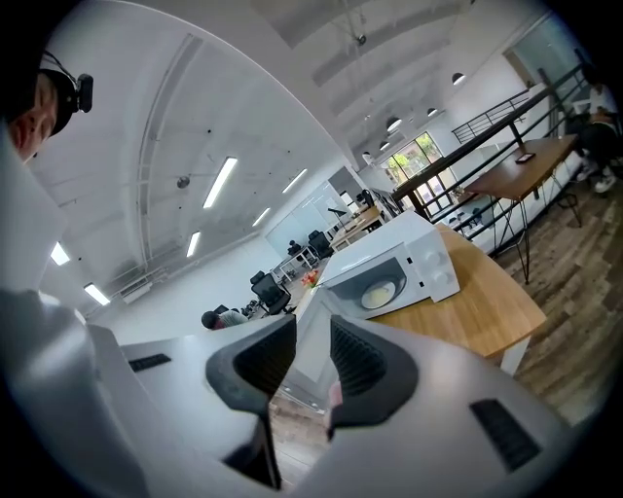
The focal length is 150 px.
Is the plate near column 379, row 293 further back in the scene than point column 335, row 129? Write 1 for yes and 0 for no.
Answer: 0
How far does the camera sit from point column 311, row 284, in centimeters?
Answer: 105.8 centimeters.
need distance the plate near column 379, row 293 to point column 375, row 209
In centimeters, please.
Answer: 225.8 centimeters.
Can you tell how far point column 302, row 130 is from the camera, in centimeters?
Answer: 316.9 centimeters.
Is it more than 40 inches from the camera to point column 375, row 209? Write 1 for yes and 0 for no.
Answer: 1
